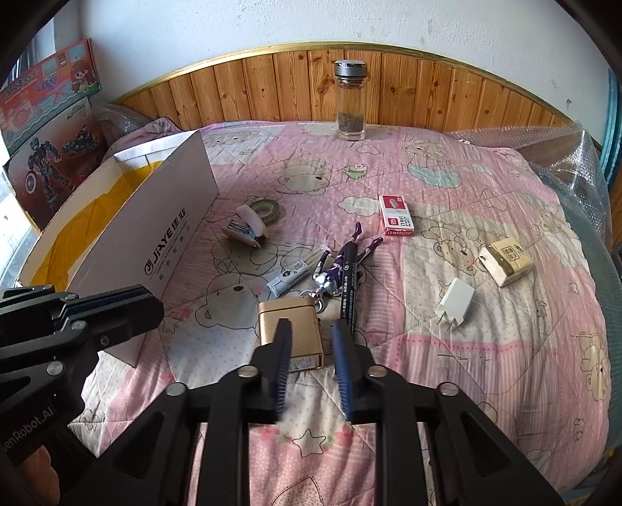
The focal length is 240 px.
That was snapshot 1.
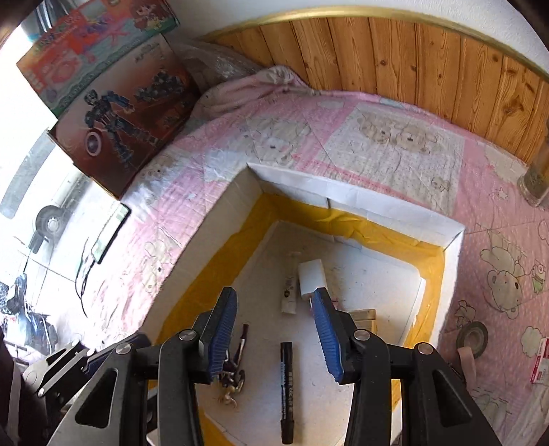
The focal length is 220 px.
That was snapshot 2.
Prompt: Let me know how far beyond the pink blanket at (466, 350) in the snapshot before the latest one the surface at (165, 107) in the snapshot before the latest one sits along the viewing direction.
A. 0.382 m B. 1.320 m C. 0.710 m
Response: A

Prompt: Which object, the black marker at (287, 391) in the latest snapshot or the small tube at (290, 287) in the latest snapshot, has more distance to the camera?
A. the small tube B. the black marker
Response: A

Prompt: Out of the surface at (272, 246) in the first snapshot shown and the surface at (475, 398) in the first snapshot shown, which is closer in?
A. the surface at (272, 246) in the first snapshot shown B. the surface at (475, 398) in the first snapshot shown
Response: B

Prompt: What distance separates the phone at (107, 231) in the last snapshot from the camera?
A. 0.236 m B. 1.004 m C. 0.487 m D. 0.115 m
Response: C

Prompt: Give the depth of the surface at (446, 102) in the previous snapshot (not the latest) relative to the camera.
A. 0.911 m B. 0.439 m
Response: B

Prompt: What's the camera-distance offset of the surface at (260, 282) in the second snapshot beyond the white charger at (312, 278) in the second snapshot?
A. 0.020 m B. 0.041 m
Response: B

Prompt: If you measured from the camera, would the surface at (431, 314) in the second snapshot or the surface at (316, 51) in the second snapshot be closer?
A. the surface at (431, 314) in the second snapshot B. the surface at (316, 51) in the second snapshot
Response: A

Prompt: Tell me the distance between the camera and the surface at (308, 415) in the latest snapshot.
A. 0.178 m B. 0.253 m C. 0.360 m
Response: A

